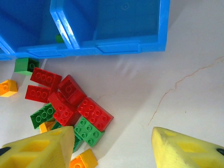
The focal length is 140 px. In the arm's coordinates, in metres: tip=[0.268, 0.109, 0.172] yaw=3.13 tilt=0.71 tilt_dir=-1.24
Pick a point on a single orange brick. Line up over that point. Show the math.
Single orange brick: at (7, 87)
Going straight down, the gripper lands at: (137, 119)
Offset right in the image ≈ -0.301 m
Offset up in the image ≈ 0.069 m
Image right, in the arm's axes = (cos(yaw), sin(yaw)) = (cos(3.13), sin(3.13)) = (-1.000, 0.012)
Image up, in the arm's axes = (-sin(yaw), cos(yaw)) = (-0.012, -1.000)
Move = offset right × image right + offset up × image up = -0.301 × (-1.000, 0.012) + 0.069 × (-0.012, -1.000) = (0.300, -0.073) m
Goal = tip + move = (0.268, 0.109) + (0.300, -0.073) = (0.568, 0.036) m
Distance to move = √(0.300² + (-0.073)²) = 0.309 m
Lined up already (within 0.02 m)? 0.309 ≥ 0.02, so no
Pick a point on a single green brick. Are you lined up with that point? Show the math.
Single green brick: at (26, 65)
Going straight down, the gripper lands at: (137, 119)
Offset right in the image ≈ -0.236 m
Offset up in the image ≈ 0.112 m
Image right, in the arm's axes = (cos(yaw), sin(yaw)) = (cos(3.13), sin(3.13)) = (-1.000, 0.012)
Image up, in the arm's axes = (-sin(yaw), cos(yaw)) = (-0.012, -1.000)
Move = offset right × image right + offset up × image up = -0.236 × (-1.000, 0.012) + 0.112 × (-0.012, -1.000) = (0.235, -0.115) m
Goal = tip + move = (0.268, 0.109) + (0.235, -0.115) = (0.503, -0.006) m
Distance to move = √(0.235² + (-0.115)²) = 0.262 m
Lined up (within 0.02 m)? 0.262 ≥ 0.02, so no
